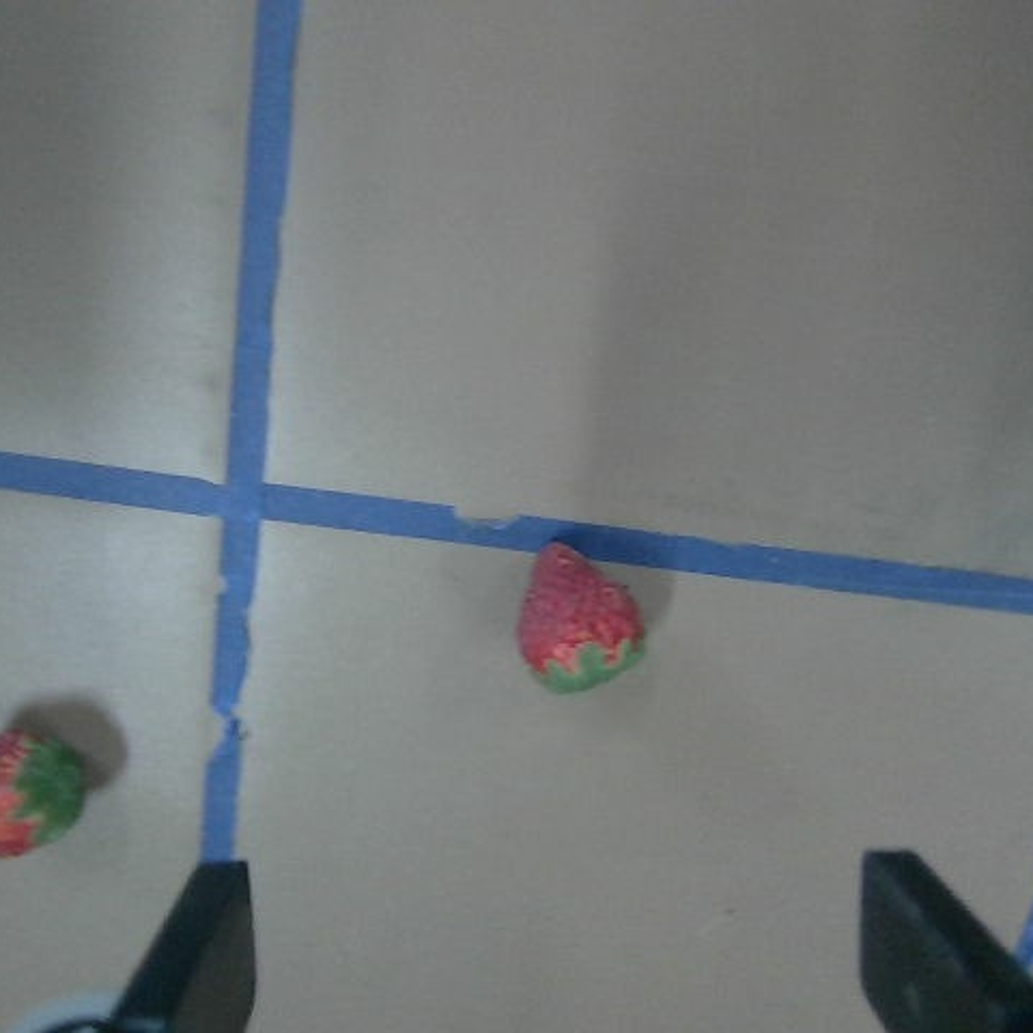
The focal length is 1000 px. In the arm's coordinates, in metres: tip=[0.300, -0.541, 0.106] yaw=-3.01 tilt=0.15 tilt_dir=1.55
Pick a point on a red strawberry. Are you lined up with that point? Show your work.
Red strawberry: pixel (579, 618)
Spot straight below the gripper: (535, 677)
Error right in the image ≈ 0.010 m
Error up in the image ≈ 0.015 m
Image right, in the arm's axes = (cos(yaw), sin(yaw)) = (cos(-3.01), sin(-3.01)) = (-0.991, -0.131)
Image up, in the arm's axes = (-sin(yaw), cos(yaw)) = (0.131, -0.991)
Move = error right × image right + error up × image up = 0.010 × (-0.991, -0.131) + 0.015 × (0.131, -0.991) = (-0.008, -0.016) m
New position = tip + move = (0.300, -0.541) + (-0.008, -0.016) = (0.292, -0.557) m
Distance to move = √((-0.008)² + (-0.016)²) = 0.018 m
Lined up (within 0.02 m)? 0.018 < 0.02, so yes
